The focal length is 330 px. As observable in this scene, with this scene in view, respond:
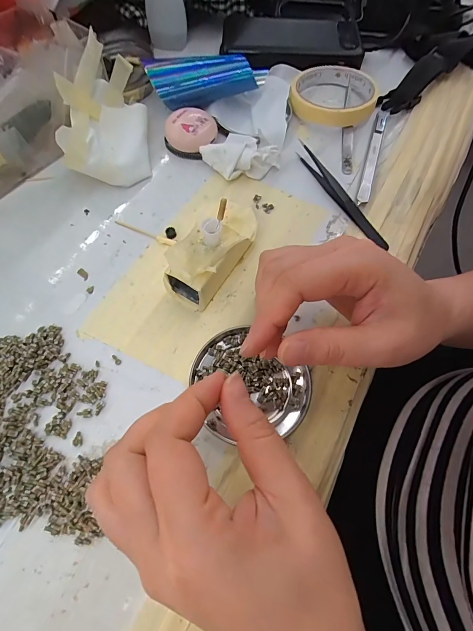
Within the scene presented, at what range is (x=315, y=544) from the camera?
0.403ft

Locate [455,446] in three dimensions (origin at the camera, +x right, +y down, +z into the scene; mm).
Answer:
(178, 106, 265)

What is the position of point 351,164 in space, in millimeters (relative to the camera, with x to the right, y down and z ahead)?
(111, -145, 315)

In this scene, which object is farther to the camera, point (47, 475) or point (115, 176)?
point (115, 176)

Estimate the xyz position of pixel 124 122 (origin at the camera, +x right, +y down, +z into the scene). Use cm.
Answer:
(-10.5, -18.2, 30.9)

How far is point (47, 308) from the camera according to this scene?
24.7 centimetres

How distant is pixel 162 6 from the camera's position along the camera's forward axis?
361 mm

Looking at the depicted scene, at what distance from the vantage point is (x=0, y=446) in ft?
0.66

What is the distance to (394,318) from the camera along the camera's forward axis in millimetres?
170

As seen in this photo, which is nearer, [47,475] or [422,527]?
[47,475]

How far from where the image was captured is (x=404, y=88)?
345mm

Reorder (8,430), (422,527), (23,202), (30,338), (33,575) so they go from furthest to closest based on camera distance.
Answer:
(23,202), (422,527), (30,338), (8,430), (33,575)

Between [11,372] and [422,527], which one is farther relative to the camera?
[422,527]

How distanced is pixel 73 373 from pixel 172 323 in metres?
0.07

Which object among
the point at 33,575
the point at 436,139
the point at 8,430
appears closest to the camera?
the point at 33,575

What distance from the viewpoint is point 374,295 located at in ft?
0.55

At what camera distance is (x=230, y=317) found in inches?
9.72

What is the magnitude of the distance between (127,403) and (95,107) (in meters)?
0.26

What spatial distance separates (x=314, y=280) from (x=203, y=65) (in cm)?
27.0

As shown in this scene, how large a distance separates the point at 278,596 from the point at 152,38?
51.7 cm

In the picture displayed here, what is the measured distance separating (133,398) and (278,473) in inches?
4.83

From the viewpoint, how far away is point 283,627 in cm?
11.1

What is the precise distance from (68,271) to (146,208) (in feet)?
0.28
